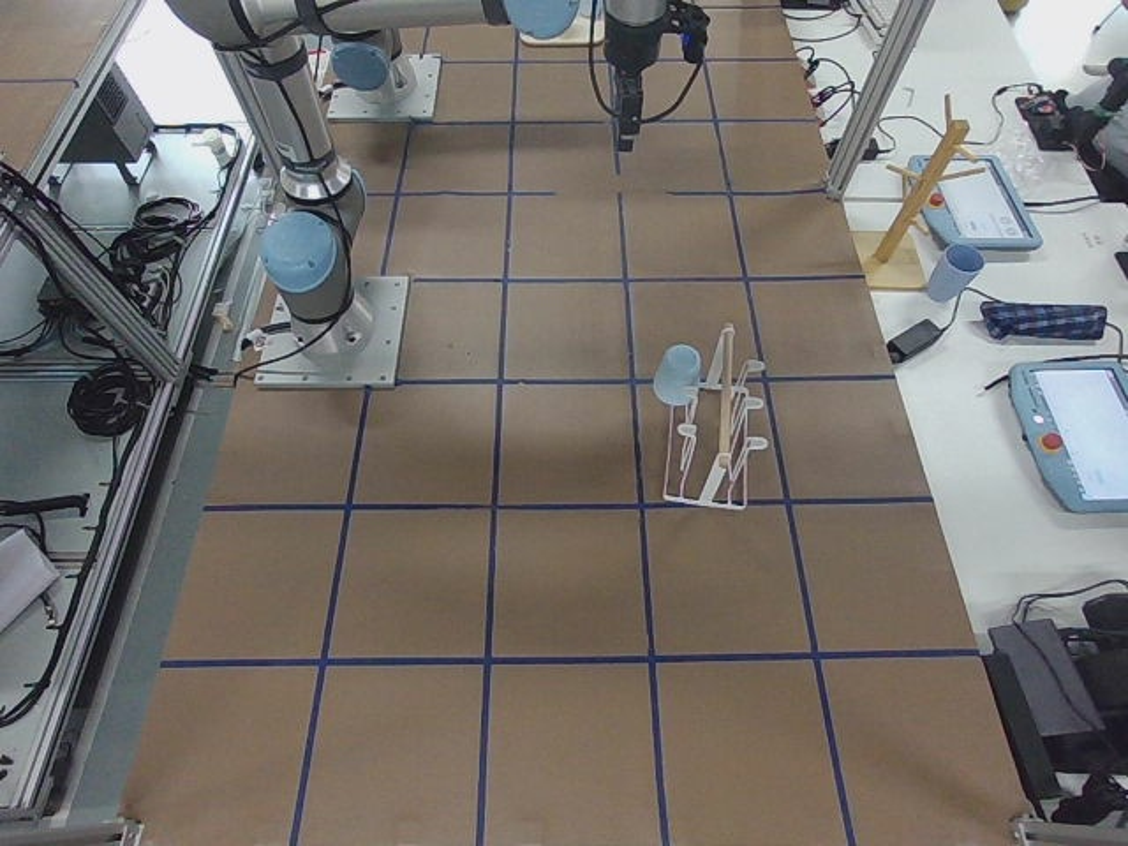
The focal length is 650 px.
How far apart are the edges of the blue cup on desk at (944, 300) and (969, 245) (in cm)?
11.9
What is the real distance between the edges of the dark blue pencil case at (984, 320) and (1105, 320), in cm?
23.6
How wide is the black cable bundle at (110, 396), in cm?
22.2
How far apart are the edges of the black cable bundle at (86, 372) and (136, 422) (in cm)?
24.0
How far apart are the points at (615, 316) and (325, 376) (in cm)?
55.2
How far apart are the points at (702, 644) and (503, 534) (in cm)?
34.3
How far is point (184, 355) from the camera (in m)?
2.02
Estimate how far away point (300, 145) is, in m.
0.98
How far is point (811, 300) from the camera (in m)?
1.27
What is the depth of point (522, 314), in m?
1.26
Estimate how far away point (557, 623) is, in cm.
97.2
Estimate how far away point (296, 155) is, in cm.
100.2
